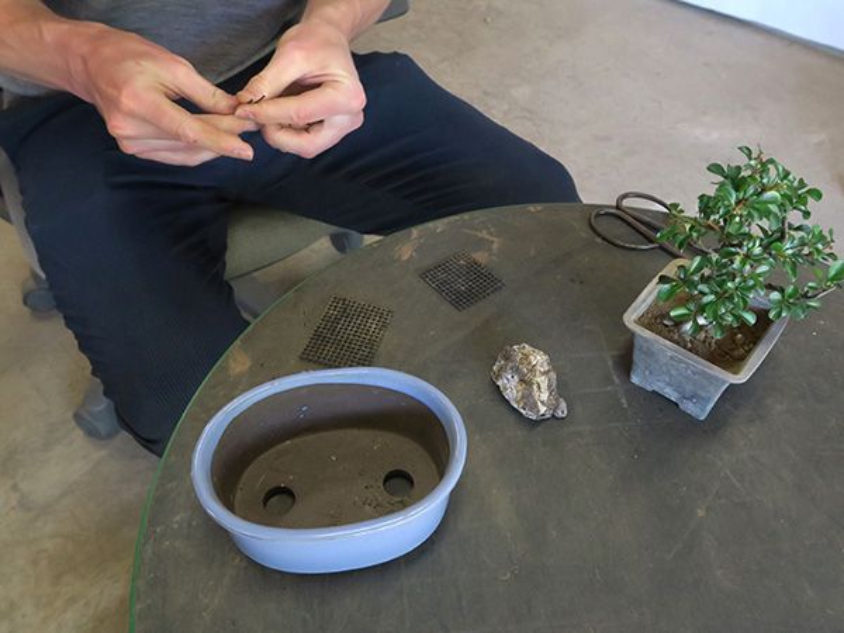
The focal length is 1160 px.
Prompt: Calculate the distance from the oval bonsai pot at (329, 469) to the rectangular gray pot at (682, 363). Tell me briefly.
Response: Estimated: 11.2 inches.

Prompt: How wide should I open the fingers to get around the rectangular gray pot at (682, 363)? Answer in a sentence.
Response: That'd be about 4.3 inches.

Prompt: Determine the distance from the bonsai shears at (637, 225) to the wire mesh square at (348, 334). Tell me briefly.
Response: Looks like 11.8 inches.

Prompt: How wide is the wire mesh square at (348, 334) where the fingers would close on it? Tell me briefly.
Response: Somewhere near 2.4 inches.

